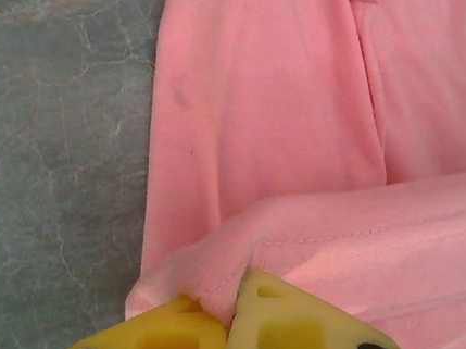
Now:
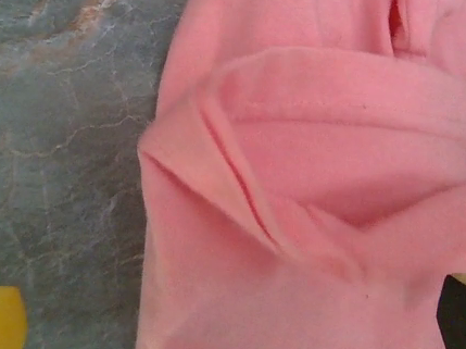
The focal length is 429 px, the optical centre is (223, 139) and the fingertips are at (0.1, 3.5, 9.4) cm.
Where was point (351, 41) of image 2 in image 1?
out of view
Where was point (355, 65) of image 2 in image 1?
[319, 10]
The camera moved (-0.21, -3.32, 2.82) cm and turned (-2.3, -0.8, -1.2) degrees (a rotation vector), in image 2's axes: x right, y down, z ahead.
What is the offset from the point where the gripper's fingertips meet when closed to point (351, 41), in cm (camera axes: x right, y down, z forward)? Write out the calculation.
Match in image 1: out of view, so can't triangulate
Depth ~ 14.4 cm
Right of the camera = (x - centre x) * depth / focal length = (351 - 223) * 14.4 / 429 = 4.3 cm
Down from the camera = (y - centre y) * depth / focal length = (41 - 139) * 14.4 / 429 = -3.3 cm
Offset = (right, down, depth) - fingertips = (4.3, -3.3, 14.4) - (0.1, 3.5, 9.4) = (4.2, -6.8, 5.0) cm
Between the fingers? no
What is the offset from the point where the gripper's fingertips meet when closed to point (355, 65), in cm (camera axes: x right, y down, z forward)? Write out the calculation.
Match in image 1: (319, 10)
Lens distortion: small
Without the rotation = (319, 10) rotated by (2.3, 0.8, 1.2) degrees = (330, -7)
Shift in y = -7 - 65 = -72 px
Pixels from centre = -7 - 139 = -146 px
Depth = (focal length * move down - pixels from centre * move ahead) / shift = (429 * (-3.32) - (-146) * 2.82) / (-72) = (-1424.28 - (-411.72)) / (-72) = -1012.56 / (-72) = 14.1 cm
Right of the camera = (x - centre x) * depth / focal length = (355 - 223) * 14.1 / 429 = 4.3 cm
Down from the camera = (y - centre y) * depth / focal length = (65 - 139) * 14.1 / 429 = -2.4 cm
Offset = (right, down, depth) - fingertips = (4.3, -2.4, 14.1) - (0.1, 3.5, 9.4) = (4.2, -5.9, 4.7) cm
Between the fingers? no
